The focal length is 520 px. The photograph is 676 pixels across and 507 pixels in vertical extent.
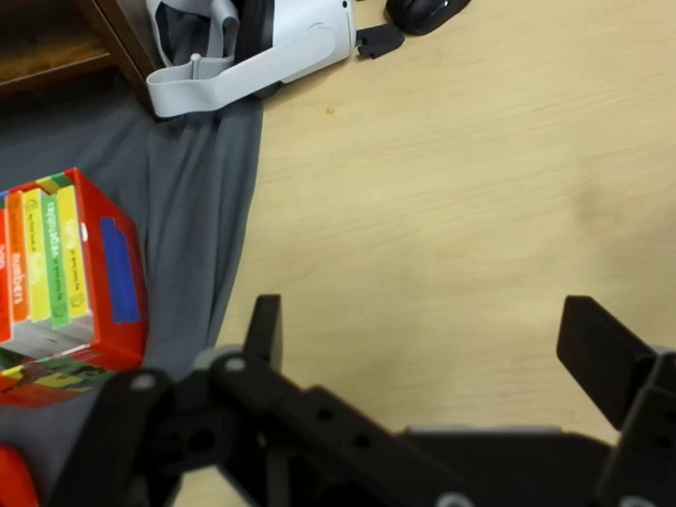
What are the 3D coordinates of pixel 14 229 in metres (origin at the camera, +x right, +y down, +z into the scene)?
(-0.228, -0.017, 0.357)

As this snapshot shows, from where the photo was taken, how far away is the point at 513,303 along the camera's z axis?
15.86 inches

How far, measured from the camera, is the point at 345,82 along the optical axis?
0.498 meters

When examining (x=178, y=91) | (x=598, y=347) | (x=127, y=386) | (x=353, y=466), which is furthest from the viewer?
(x=178, y=91)

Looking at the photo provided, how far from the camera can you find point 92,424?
0.306 ft

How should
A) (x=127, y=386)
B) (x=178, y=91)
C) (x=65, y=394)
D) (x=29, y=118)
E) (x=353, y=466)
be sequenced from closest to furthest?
(x=353, y=466) < (x=127, y=386) < (x=65, y=394) < (x=178, y=91) < (x=29, y=118)

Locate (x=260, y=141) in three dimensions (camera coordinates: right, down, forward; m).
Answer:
(-0.072, -0.105, 0.479)

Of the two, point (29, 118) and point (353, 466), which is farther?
point (29, 118)

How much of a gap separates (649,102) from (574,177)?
10.3 centimetres

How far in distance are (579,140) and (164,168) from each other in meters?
0.360

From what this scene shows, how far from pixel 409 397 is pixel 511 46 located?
34.3 centimetres

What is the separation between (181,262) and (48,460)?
7.01 inches

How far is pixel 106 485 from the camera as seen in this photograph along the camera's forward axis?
80 millimetres

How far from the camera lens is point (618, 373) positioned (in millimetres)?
131

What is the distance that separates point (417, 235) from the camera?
0.431m

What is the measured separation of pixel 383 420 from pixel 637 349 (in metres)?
0.272

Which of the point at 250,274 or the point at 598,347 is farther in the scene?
the point at 250,274

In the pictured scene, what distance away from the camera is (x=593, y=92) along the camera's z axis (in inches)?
18.47

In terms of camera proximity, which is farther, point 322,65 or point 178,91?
point 322,65

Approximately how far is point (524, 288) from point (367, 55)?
0.267 m

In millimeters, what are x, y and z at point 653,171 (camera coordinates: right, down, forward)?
(260, -68, 436)

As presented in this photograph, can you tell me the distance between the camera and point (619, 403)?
0.131m

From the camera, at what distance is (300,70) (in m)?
0.452
